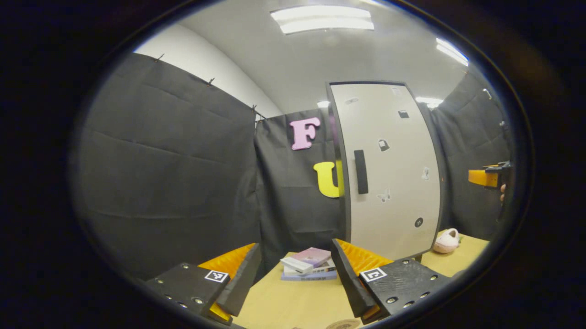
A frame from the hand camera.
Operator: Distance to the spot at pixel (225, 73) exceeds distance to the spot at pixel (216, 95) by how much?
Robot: ~0.456 m.
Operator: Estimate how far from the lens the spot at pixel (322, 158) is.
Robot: ~1.154 m.
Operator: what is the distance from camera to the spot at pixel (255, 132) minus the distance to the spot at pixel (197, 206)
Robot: ~0.728 m.
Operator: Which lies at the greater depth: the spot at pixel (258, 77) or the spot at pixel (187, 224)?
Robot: The spot at pixel (258, 77).
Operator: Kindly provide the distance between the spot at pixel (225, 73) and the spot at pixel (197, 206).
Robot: ~1.807 m.
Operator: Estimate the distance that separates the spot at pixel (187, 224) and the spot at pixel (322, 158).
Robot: ~1.067 m.
